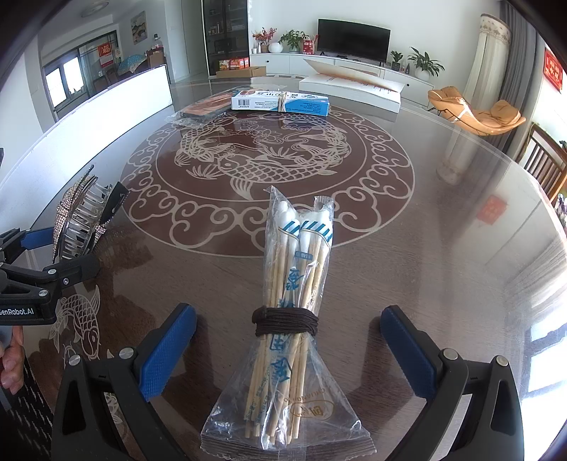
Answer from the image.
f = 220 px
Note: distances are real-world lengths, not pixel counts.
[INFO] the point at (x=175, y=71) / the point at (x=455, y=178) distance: 506.6 cm
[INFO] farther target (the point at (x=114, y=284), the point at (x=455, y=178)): the point at (x=455, y=178)
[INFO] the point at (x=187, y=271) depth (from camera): 12.8 cm
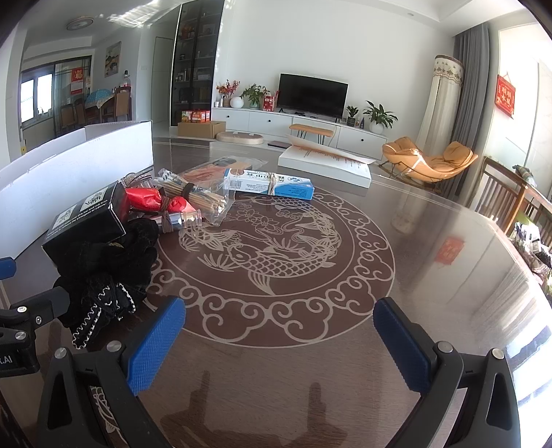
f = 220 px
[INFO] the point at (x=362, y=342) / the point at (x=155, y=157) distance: 55.5 cm
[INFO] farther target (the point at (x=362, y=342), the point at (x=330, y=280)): the point at (x=330, y=280)
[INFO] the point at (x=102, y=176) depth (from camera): 29.9 cm
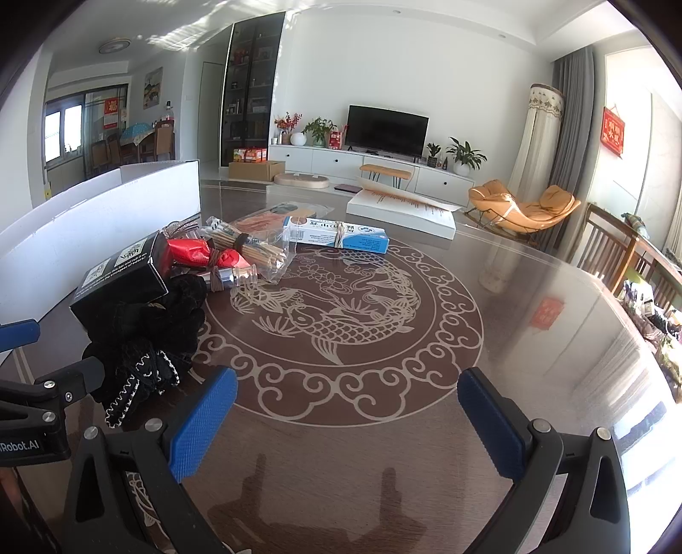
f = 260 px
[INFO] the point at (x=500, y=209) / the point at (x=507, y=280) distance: 165.5 cm
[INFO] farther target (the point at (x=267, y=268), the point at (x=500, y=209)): the point at (x=500, y=209)
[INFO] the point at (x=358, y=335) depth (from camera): 22.1 cm
